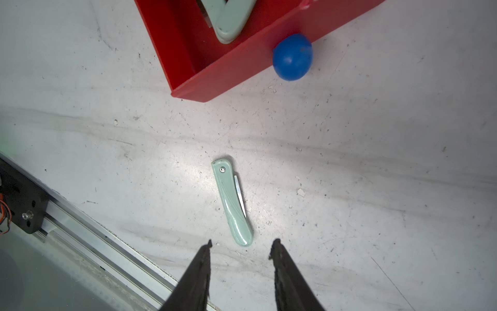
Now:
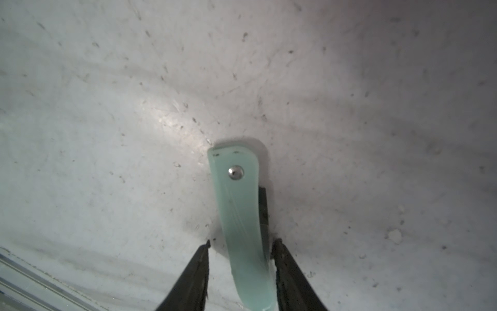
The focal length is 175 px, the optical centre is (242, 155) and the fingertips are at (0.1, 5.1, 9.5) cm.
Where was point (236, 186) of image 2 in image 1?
[223, 175]
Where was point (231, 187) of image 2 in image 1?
[221, 176]
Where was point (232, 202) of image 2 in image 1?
[223, 182]
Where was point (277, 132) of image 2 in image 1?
[237, 152]
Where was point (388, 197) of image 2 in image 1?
[290, 173]
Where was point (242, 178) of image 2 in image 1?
[225, 171]
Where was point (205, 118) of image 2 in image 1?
[209, 150]
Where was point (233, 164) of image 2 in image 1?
[221, 166]
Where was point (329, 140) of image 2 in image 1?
[258, 152]
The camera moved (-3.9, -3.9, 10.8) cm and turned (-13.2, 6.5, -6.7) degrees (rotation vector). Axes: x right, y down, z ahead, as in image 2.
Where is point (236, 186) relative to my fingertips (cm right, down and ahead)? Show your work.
Match in image 1: (223, 175)
Lens distortion: small
With the camera's turn undone = (223, 175) rotated by (13.2, -6.5, 6.7) degrees = (203, 131)
Parallax in y = 131 - 186 = -55 px
Pixels from centre = 131 - 155 = -24 px
Depth = (focal length * move down - pixels from centre * move ahead) / parallax = (175 * (-3.9) - (-24) * 10.8) / (-55) = (-682.5 - (-259.2)) / (-55) = -423.3 / (-55) = 7.7 cm
Right of the camera = (x - centre x) * depth / focal length = (236 - 242) * 7.7 / 175 = -0.3 cm
Down from the camera = (y - centre y) * depth / focal length = (186 - 155) * 7.7 / 175 = 1.4 cm
Offset = (right, down, depth) - fingertips = (-0.3, 1.4, 7.7) - (0.1, 5.1, 9.5) = (-0.4, -3.7, -1.8) cm
Between the fingers? no
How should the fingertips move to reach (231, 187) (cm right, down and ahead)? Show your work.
Match in image 1: (221, 176)
Lens distortion: small
With the camera's turn undone = (221, 176) rotated by (13.2, -6.5, 6.7) degrees = (200, 132)
Parallax in y = 132 - 187 = -55 px
Pixels from centre = 132 - 155 = -23 px
Depth = (focal length * move down - pixels from centre * move ahead) / parallax = (175 * (-3.9) - (-23) * 10.8) / (-55) = (-682.5 - (-248.4)) / (-55) = -434.1 / (-55) = 7.9 cm
Right of the camera = (x - centre x) * depth / focal length = (231 - 242) * 7.9 / 175 = -0.5 cm
Down from the camera = (y - centre y) * depth / focal length = (187 - 155) * 7.9 / 175 = 1.4 cm
Offset = (right, down, depth) - fingertips = (-0.5, 1.4, 7.9) - (0.1, 5.1, 9.5) = (-0.6, -3.7, -1.6) cm
Between the fingers? no
